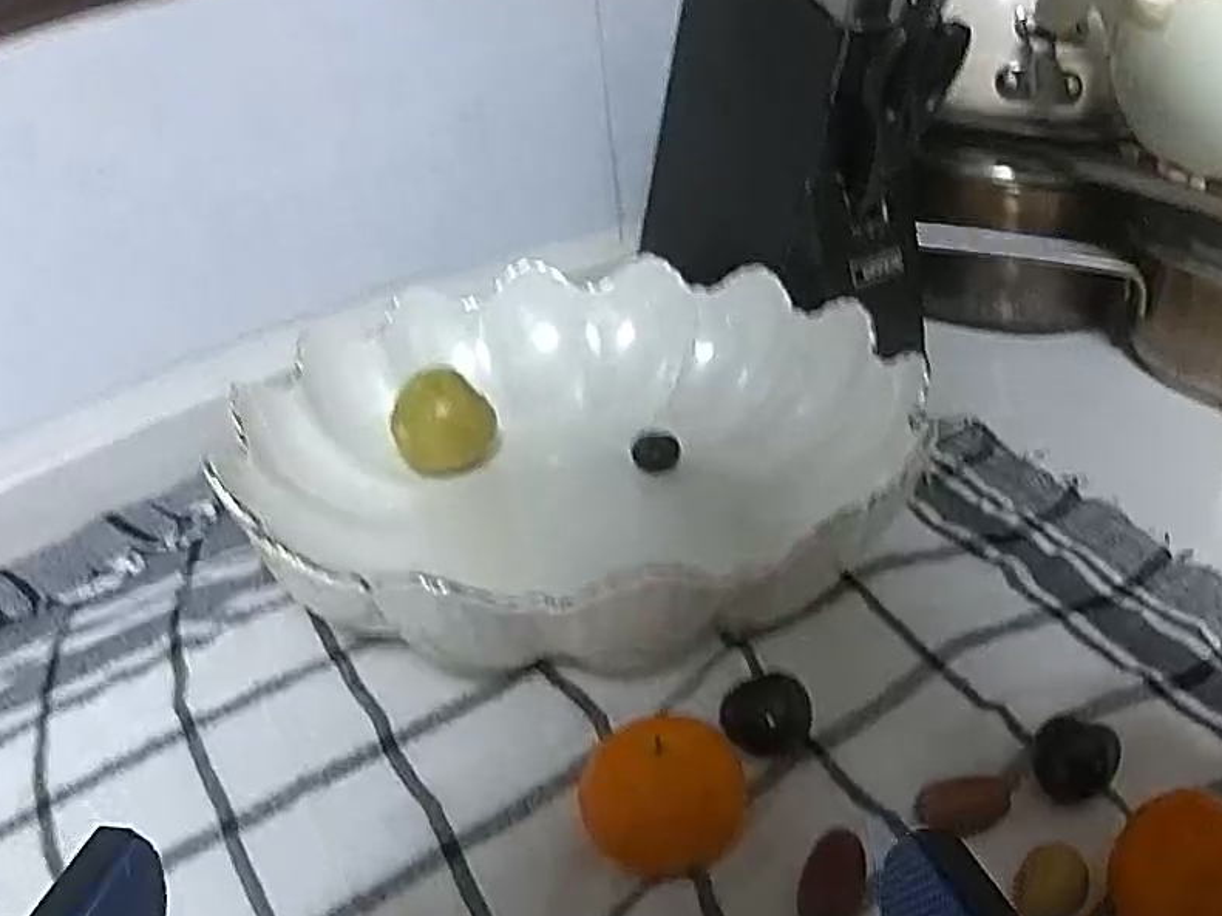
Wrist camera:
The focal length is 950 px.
Sweeping upward from the bottom border of the picture, would the small yellow-brown spotted round fruit at (442, 425) be reached after the black knife block at (768, 161)?
A. no
B. yes
Answer: A
Using only one horizontal arrow key, which one, right or left, walks a crosshair from the black knife block at (768, 161) onto the small yellow-brown spotted round fruit at (442, 425)?
A. left
B. right
Answer: A
To move the view from the small yellow-brown spotted round fruit at (442, 425) over to the black knife block at (768, 161), should the camera pan right or left?
A. right
B. left
Answer: A
